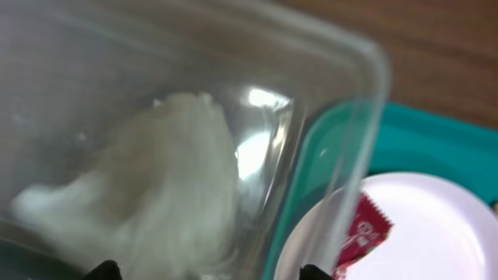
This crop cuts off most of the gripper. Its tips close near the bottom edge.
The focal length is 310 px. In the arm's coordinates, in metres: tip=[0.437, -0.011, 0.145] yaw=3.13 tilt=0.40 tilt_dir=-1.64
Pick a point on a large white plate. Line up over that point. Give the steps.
Large white plate: at (431, 277)
Going straight down, the gripper lands at: (204, 201)
Error right in the picture ≈ 0.188 m
Error up in the picture ≈ -0.063 m
Picture right, in the arm's axes = (cos(yaw), sin(yaw)) = (cos(3.13), sin(3.13)) = (-1.000, 0.012)
Picture up, in the arm's axes = (-sin(yaw), cos(yaw)) = (-0.012, -1.000)
Move = error right * picture right + error up * picture up = 0.188 * (-1.000, 0.012) + (-0.063) * (-0.012, -1.000) = (-0.187, 0.065) m
New position = tip + move = (0.437, -0.011) + (-0.187, 0.065) = (0.250, 0.054) m
Distance to move = sqrt((-0.187)^2 + 0.065^2) = 0.198 m
Already lined up (within 0.02 m)? 0.198 >= 0.02, so no
